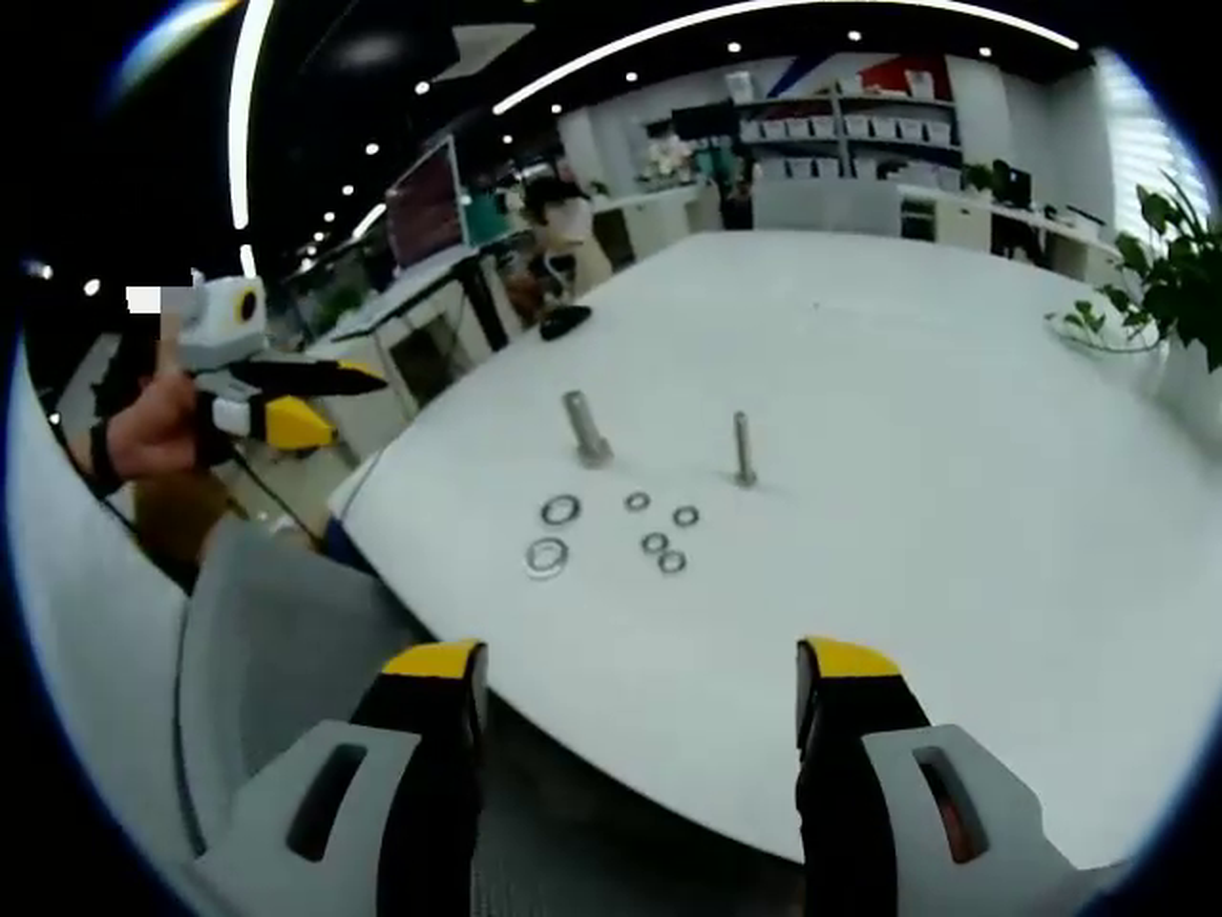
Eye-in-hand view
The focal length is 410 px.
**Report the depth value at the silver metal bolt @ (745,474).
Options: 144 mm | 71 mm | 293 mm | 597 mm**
293 mm

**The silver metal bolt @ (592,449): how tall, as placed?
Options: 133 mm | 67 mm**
67 mm

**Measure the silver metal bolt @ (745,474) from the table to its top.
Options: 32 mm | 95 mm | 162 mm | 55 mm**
55 mm

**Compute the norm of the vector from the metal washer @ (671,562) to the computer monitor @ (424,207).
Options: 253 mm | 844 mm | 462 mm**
844 mm

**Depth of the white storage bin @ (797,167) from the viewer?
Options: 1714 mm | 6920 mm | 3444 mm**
3444 mm

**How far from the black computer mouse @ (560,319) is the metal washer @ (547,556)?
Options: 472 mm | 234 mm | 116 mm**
472 mm

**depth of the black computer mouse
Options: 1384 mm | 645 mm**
645 mm

